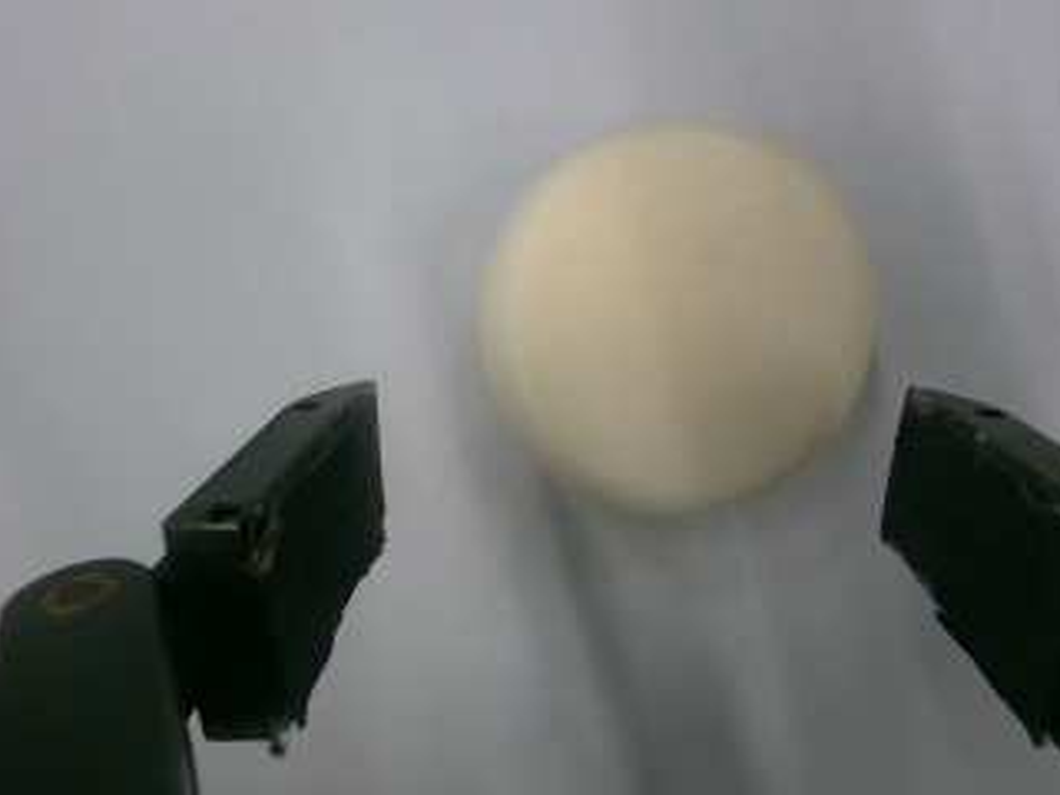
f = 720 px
Is the soap's width bigger than 82 mm?
a) No
b) Yes

a

what is distance of the soap to the camera
a) 24 mm
b) 51 mm
c) 112 mm

c

